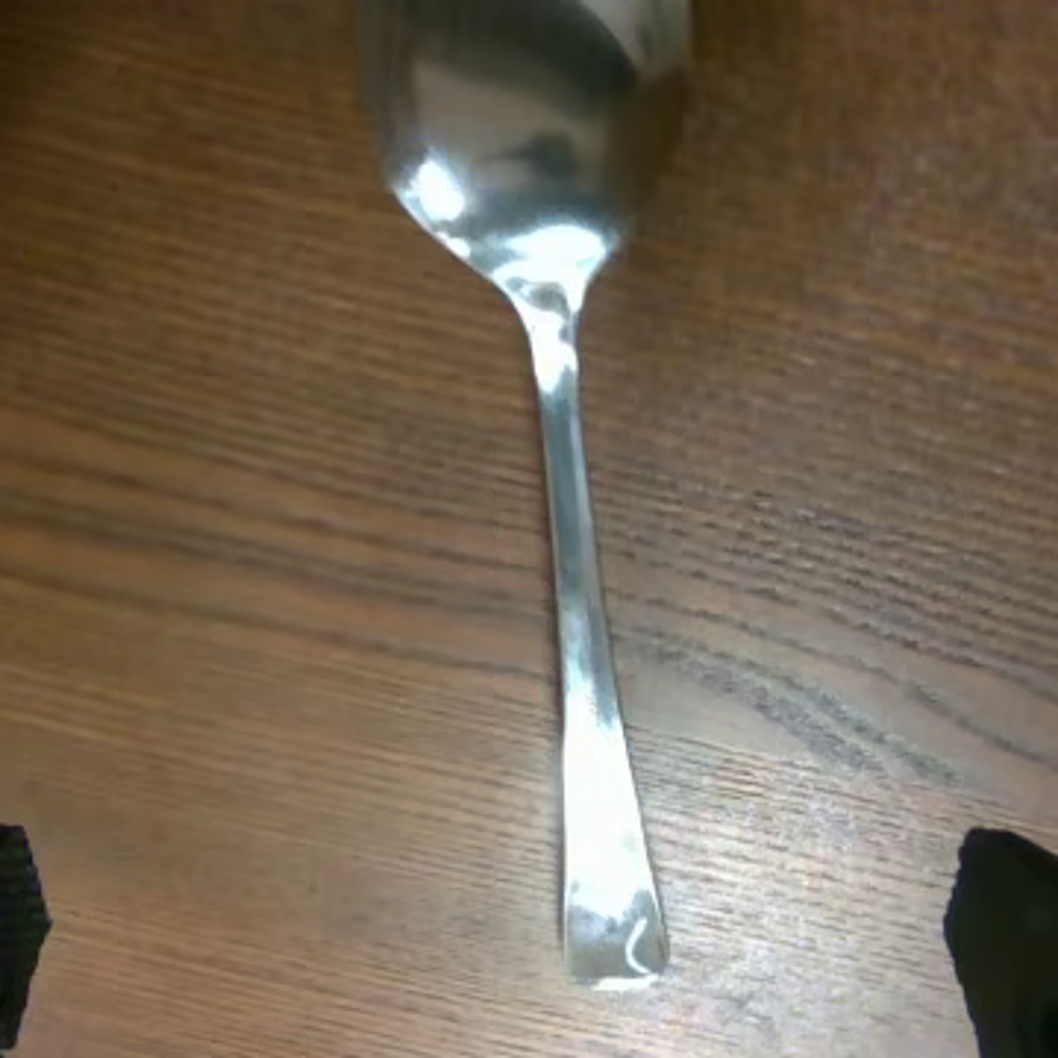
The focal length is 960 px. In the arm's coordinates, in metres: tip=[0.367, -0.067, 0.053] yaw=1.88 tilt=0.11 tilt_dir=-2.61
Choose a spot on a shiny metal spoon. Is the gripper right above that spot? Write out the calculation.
Shiny metal spoon: pixel (524, 86)
Going straight down, the gripper lands at: (496, 619)
Gap right in the image ~ 0.003 m
Gap up in the image ~ 0.079 m
Image right, in the arm's axes = (cos(yaw), sin(yaw)) = (cos(1.88), sin(1.88)) = (-0.304, 0.953)
Image up, in the arm's axes = (-sin(yaw), cos(yaw)) = (-0.953, -0.304)
Move = gap right * image right + gap up * image up = 0.003 * (-0.304, 0.953) + 0.079 * (-0.953, -0.304) = (-0.076, -0.021) m
Goal = tip + move = (0.367, -0.067) + (-0.076, -0.021) = (0.291, -0.088) m
Length of the move = sqrt((-0.076)**2 + (-0.021)**2) = 0.079 m
Lined up (within 0.02 m)? 0.079 >= 0.02, so no
